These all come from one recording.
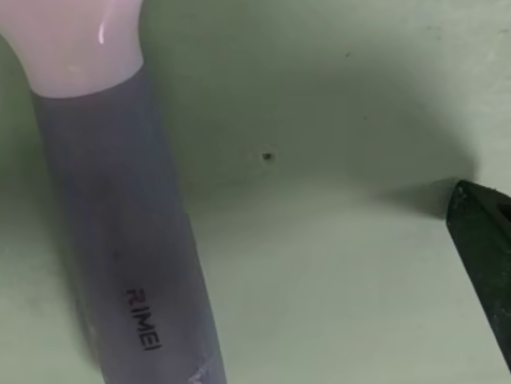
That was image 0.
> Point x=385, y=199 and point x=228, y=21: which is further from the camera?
point x=385, y=199
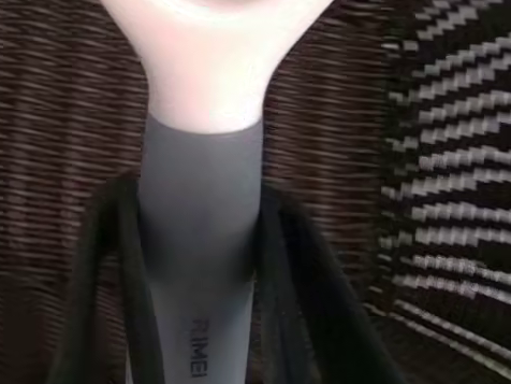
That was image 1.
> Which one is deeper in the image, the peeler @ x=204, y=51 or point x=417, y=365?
point x=417, y=365
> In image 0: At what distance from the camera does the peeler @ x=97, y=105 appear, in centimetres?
9.6 centimetres
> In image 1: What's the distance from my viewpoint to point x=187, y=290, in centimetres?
14.0 centimetres
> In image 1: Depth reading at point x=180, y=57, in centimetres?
11.7 centimetres
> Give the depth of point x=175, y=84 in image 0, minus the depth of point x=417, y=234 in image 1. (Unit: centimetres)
-19.6 centimetres
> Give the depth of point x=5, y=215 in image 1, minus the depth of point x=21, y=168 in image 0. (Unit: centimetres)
13.9 centimetres
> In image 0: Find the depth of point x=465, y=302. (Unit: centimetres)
15.0 centimetres
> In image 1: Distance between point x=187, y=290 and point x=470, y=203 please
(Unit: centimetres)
18.0 centimetres
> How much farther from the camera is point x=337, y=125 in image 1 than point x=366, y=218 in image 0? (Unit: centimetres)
18.5 centimetres
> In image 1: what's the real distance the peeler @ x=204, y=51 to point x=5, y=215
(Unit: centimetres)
16.7 centimetres
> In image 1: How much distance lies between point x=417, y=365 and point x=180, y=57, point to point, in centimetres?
18.9 centimetres
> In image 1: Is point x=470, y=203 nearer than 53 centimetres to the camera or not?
yes
